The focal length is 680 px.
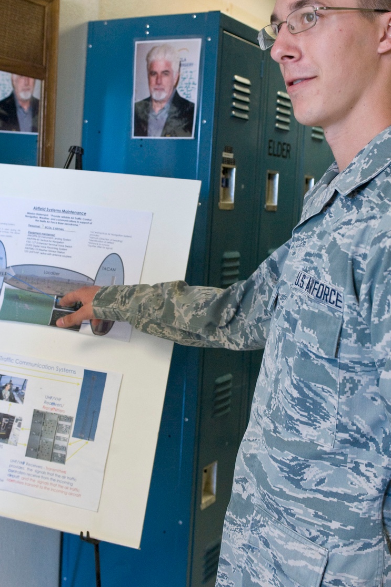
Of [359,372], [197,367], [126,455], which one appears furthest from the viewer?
[197,367]

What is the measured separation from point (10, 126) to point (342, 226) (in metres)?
1.30

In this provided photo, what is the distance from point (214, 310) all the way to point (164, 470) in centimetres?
89

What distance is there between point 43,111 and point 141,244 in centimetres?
75

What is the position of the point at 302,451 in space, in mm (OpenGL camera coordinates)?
(166, -247, -1050)

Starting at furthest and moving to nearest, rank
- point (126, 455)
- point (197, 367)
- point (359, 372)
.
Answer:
point (197, 367)
point (126, 455)
point (359, 372)

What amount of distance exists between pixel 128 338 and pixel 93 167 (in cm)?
88

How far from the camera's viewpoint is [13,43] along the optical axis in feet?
6.52

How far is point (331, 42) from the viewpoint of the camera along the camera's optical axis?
1097 millimetres

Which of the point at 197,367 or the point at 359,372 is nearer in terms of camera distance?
the point at 359,372

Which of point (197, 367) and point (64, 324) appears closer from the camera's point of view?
point (64, 324)

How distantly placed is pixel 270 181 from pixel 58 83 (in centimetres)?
81

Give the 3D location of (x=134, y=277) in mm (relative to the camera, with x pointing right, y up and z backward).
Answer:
(-147, 38, -1627)

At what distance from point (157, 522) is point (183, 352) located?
22.6 inches

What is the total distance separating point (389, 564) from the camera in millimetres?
1026

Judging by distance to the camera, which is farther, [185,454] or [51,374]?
[185,454]

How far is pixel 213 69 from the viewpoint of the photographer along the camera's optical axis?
204 centimetres

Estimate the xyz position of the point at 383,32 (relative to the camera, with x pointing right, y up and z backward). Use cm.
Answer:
(30, 42, -109)

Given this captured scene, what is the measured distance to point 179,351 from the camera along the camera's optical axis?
2131 mm

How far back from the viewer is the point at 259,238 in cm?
240

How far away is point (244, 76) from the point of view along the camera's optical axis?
217 centimetres

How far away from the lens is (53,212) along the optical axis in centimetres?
168

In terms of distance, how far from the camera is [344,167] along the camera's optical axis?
1168mm
